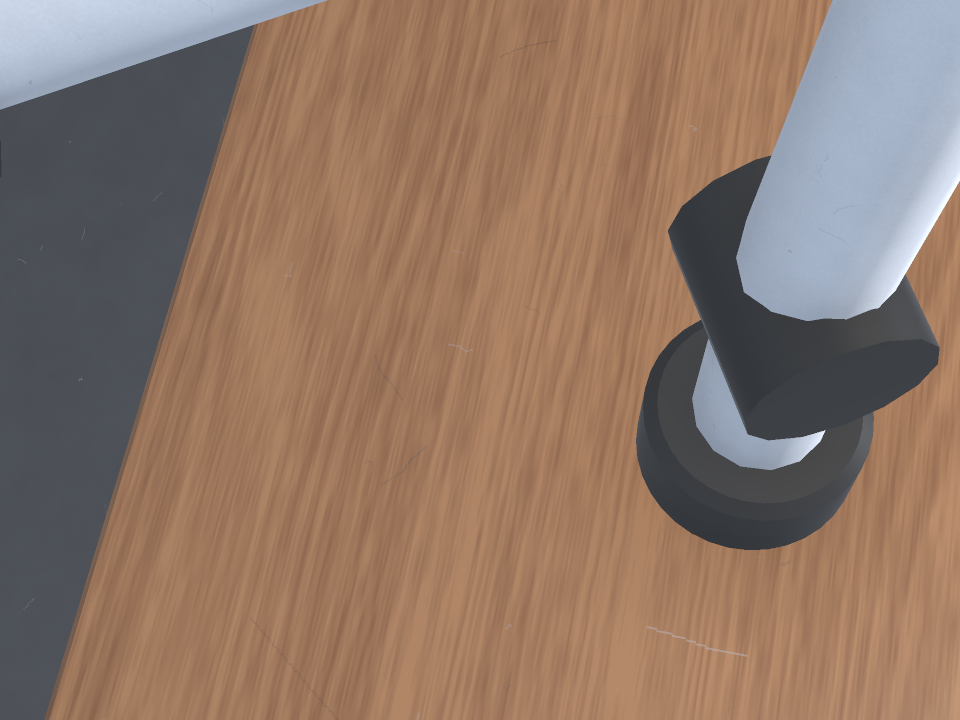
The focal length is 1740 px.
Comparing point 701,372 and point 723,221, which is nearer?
point 723,221

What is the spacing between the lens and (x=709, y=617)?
21.00 inches

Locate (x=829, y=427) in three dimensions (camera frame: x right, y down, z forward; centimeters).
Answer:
(9.5, 1.8, 46.9)

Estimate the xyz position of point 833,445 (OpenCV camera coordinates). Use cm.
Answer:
(10.6, 2.6, 52.0)

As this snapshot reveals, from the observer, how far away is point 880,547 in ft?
1.78

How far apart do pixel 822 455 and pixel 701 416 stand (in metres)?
0.04

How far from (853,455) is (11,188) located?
1.23 m

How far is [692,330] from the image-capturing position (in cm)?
53.8

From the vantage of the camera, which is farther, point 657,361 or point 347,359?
point 347,359

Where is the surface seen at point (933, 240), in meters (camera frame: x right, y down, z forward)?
(0.154, -0.041, 0.589)

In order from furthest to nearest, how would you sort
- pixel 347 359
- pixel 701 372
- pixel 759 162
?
pixel 347 359 > pixel 701 372 > pixel 759 162

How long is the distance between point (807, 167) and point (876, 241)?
0.03m

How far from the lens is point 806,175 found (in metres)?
0.39

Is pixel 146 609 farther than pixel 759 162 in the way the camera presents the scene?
Yes

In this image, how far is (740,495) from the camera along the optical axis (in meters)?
0.51

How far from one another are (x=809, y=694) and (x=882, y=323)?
0.15m

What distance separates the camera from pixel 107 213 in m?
1.60

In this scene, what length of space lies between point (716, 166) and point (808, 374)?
18.7 cm

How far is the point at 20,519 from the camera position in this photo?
1472 millimetres

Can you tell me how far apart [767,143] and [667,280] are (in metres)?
0.07

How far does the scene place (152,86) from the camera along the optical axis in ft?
5.43

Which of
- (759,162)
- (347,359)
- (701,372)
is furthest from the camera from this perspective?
(347,359)

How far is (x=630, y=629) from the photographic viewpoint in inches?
20.94
